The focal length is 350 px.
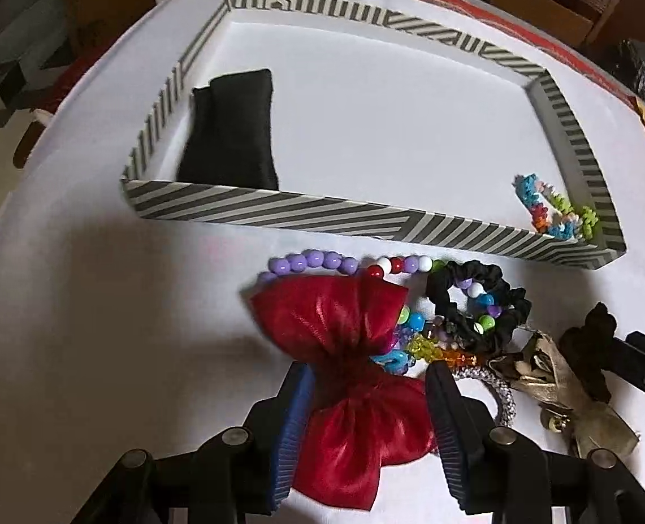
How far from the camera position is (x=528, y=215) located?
0.738 feet

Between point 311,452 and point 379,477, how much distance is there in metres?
0.032

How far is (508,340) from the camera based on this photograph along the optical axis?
16.2cm

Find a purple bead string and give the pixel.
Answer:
(314, 262)

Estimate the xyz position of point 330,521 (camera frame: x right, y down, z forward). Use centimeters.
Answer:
(0.0, 12.3, 13.3)

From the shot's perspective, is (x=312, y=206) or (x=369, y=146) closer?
(x=312, y=206)

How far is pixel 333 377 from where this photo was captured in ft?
0.472

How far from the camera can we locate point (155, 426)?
14.0cm

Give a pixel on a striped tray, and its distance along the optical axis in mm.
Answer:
(371,219), 173 mm

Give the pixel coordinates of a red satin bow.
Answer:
(354,371)

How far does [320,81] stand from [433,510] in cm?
29.5

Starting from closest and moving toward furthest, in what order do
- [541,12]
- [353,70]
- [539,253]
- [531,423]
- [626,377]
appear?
[626,377], [531,423], [539,253], [353,70], [541,12]

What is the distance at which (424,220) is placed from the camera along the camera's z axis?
0.555ft

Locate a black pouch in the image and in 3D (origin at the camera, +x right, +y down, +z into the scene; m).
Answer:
(232, 134), at (-0.048, -0.066, 0.167)

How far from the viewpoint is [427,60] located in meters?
0.284

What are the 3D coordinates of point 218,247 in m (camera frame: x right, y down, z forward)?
(-0.056, -0.008, 0.181)

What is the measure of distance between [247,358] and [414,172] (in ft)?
0.511

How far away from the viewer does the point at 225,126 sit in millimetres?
169

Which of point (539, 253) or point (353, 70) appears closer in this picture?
point (539, 253)

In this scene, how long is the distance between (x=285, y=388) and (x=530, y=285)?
0.598ft

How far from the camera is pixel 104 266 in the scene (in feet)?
0.549

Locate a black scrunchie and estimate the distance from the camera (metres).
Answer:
[478, 309], 0.183 metres

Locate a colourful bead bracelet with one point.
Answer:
(554, 210)
